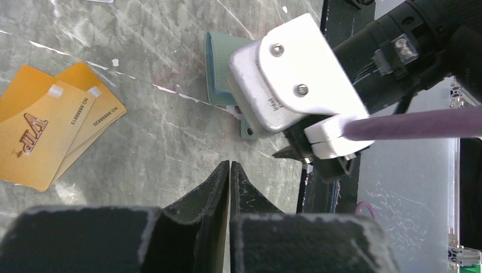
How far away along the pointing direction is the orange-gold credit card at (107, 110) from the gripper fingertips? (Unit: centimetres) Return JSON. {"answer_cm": 7.6}
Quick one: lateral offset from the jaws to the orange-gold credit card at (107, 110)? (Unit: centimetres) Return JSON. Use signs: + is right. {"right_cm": -11.4}
